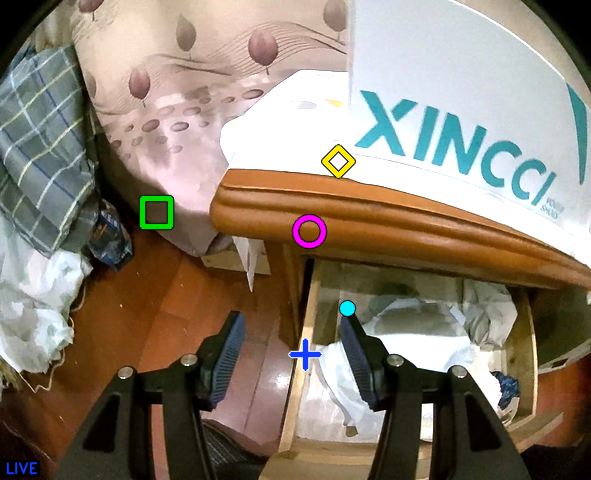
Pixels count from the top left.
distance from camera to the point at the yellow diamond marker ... 12.2 centimetres
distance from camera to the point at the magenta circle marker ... 11.6 centimetres
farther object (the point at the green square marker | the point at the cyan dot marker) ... The point at the green square marker
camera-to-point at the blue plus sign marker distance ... 20.9 centimetres
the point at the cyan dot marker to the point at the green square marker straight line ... 57.3 centimetres
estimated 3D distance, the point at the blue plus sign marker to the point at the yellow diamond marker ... 17.6 centimetres
